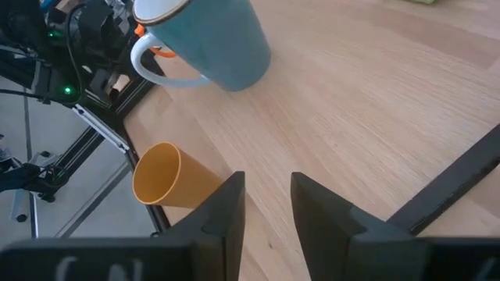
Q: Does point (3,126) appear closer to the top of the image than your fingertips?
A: yes
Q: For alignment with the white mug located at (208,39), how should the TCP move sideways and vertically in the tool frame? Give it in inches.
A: left 1.9, then up 2.3
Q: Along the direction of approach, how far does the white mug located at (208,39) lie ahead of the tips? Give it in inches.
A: 5.5
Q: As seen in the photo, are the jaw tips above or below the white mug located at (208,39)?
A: below
